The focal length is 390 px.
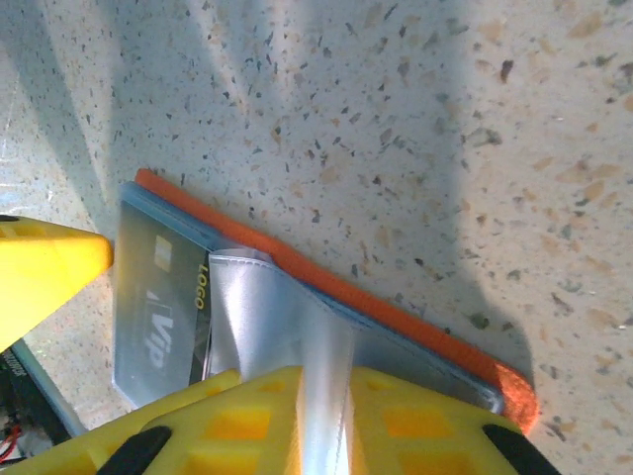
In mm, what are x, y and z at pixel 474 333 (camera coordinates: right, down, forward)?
(33, 19, 81)

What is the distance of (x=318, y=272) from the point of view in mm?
102

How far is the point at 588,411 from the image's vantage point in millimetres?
70

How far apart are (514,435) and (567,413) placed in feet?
0.067

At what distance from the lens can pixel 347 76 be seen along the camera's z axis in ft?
0.291

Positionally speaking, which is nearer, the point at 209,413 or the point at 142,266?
the point at 209,413

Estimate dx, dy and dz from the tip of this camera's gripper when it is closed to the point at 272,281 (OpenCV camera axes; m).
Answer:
(-0.014, -0.024, 0.013)

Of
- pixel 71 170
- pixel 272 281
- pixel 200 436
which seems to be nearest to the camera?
pixel 200 436

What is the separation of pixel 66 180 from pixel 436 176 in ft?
0.634

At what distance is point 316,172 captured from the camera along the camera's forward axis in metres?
0.099

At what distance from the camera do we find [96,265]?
0.171 meters

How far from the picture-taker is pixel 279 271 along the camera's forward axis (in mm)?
105

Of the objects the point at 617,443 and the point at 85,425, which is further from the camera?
the point at 85,425

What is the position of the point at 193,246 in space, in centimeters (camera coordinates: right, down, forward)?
(-3.9, 0.2, 12.2)

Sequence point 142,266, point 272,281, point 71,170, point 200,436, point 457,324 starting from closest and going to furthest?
point 200,436
point 457,324
point 272,281
point 142,266
point 71,170

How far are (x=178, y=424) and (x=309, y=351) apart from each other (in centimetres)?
4.1

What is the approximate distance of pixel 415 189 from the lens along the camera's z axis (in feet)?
0.273

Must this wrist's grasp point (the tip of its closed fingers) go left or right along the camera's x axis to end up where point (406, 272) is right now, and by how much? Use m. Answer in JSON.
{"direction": "right", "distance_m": 0.019}

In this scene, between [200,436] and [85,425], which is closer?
[200,436]

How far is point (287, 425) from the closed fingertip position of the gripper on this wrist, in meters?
0.029

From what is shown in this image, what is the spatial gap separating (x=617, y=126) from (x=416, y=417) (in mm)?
60

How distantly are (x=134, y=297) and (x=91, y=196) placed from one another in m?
0.063

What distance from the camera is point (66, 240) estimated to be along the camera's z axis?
157mm

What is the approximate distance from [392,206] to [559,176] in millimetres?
33

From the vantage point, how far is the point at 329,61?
0.091 m

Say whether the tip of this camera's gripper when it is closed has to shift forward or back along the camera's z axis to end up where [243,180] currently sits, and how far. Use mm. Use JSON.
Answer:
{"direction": "forward", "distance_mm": 23}

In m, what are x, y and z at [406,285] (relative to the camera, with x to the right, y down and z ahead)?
(0.020, 0.010, 0.089)
